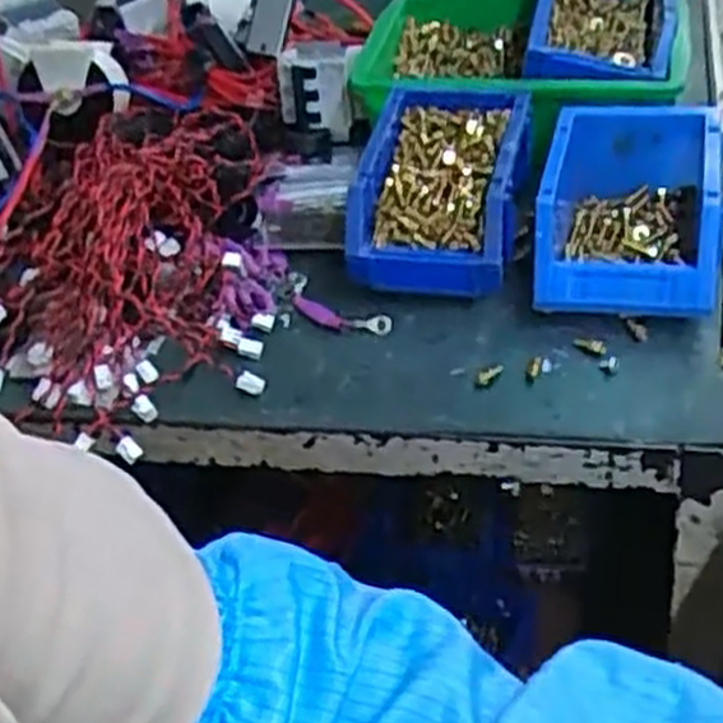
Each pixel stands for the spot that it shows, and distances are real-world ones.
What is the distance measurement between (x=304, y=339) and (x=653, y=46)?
1.274 feet

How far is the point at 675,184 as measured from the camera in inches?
26.72

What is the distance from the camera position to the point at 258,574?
0.326 meters

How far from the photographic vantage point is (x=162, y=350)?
2.093ft

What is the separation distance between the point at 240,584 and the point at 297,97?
0.555m

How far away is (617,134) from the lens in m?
0.675

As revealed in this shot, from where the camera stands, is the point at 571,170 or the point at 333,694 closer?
the point at 333,694

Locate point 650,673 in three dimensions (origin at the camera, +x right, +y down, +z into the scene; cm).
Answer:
(9.9, 10.6, 33.7)

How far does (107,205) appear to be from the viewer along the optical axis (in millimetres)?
666

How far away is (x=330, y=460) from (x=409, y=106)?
27.1 cm

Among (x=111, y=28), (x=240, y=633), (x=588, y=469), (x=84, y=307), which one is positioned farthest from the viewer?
(x=111, y=28)

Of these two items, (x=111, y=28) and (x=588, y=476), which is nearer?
(x=588, y=476)

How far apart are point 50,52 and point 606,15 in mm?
450

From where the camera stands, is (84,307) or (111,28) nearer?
(84,307)

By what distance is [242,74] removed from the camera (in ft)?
2.797

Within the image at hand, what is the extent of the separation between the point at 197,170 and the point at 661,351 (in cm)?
34.8

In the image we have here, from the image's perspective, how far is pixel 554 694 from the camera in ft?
1.054

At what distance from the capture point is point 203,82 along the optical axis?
856 mm

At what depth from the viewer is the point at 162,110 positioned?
844 mm

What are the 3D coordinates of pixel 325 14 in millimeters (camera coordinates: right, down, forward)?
(-34, -338, 963)

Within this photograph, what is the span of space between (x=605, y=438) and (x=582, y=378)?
51 millimetres

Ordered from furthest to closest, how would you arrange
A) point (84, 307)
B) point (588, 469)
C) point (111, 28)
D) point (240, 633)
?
point (111, 28), point (84, 307), point (588, 469), point (240, 633)

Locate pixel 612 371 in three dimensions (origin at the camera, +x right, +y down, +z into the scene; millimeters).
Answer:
(148, 6, 579)
